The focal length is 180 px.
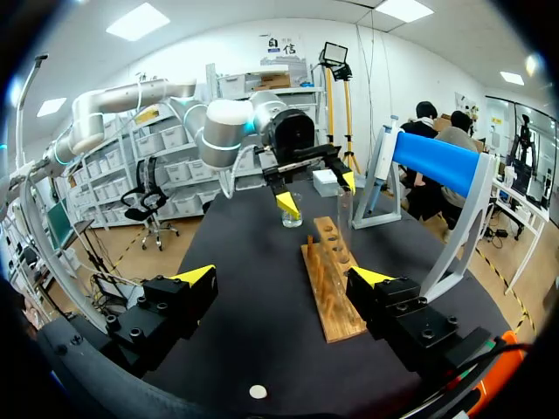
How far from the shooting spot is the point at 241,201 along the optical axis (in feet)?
2.395

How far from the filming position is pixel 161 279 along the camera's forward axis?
2.73 inches

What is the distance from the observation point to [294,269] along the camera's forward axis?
0.381 meters

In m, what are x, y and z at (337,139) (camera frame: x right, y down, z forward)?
(0.753, -0.896, 2.357)

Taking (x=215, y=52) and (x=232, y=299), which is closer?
(x=232, y=299)

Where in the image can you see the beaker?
(290, 216)

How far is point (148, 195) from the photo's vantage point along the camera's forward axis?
1.459m

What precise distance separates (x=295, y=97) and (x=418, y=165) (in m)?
2.215

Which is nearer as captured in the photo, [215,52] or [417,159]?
[417,159]

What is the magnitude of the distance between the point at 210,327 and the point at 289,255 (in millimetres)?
243

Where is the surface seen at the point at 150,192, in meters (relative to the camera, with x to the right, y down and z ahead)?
(-1.319, -0.117, 1.497)

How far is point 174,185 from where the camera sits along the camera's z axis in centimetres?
193.8

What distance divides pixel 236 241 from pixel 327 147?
348 mm

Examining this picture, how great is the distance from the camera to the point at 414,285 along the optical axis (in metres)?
0.063

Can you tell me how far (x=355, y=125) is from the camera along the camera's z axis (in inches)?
90.34

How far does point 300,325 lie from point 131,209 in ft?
6.754

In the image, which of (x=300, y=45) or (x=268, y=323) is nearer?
(x=268, y=323)

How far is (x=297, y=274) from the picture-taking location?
14.42 inches
